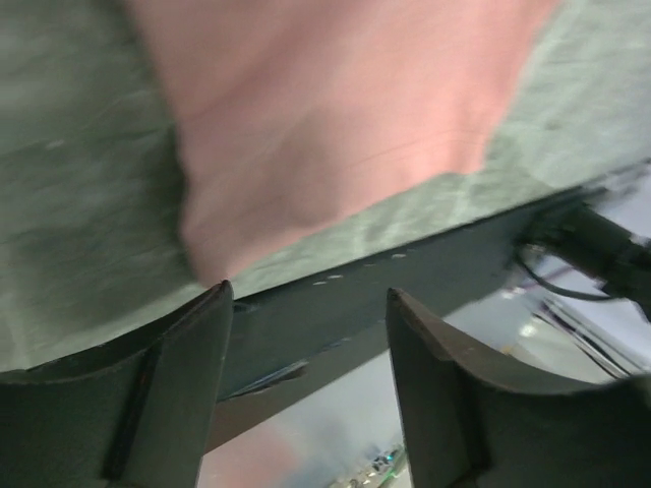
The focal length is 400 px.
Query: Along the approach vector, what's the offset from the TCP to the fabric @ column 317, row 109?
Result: 46 mm from the fingertips.
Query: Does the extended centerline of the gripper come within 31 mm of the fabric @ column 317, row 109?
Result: no
